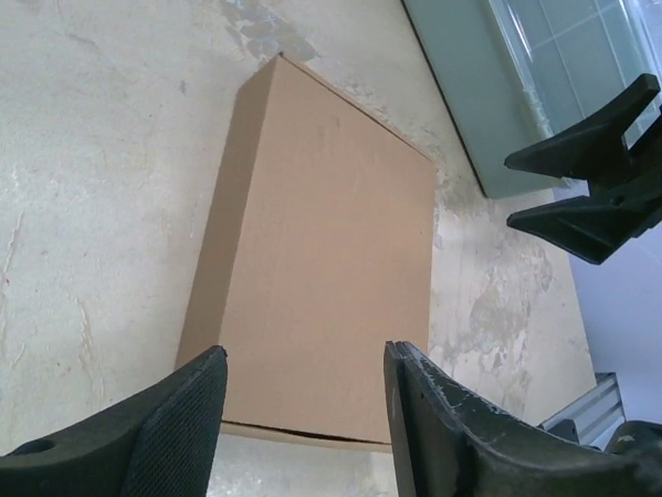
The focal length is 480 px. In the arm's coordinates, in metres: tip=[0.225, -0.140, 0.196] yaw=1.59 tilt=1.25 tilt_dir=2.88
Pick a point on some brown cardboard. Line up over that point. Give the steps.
Brown cardboard: pixel (312, 279)
Where the gripper would land: (122, 380)
Gap right in the image ≈ 0.095 m
Gap up in the image ≈ 0.068 m
Image right, in the arm's axes = (cos(yaw), sin(yaw)) = (cos(1.59), sin(1.59)) = (-0.019, 1.000)
Image up, in the arm's axes = (-sin(yaw), cos(yaw)) = (-1.000, -0.019)
Move = gap right × image right + gap up × image up = 0.095 × (-0.019, 1.000) + 0.068 × (-1.000, -0.019) = (-0.070, 0.094) m
New position = tip + move = (0.225, -0.140) + (-0.070, 0.094) = (0.155, -0.046) m
Distance to move = √((-0.070)² + 0.094²) = 0.117 m
Already lined up (within 0.02 m)? 0.117 ≥ 0.02, so no
